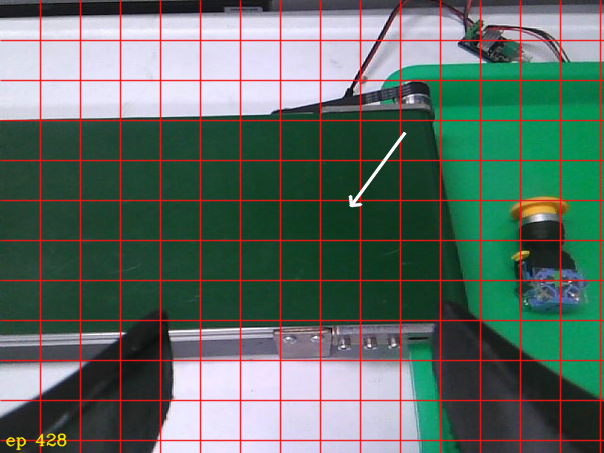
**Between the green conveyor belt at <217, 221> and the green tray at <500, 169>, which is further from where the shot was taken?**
the green tray

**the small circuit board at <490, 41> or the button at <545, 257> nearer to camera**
the button

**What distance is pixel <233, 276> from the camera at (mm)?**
266 millimetres

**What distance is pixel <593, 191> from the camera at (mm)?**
365 millimetres

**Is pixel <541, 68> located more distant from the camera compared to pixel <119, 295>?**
yes

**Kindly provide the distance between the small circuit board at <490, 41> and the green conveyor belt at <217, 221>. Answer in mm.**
310 millimetres

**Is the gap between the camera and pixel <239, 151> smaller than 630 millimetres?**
yes

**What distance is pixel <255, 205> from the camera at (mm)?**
286 millimetres

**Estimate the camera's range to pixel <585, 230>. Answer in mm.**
351 millimetres

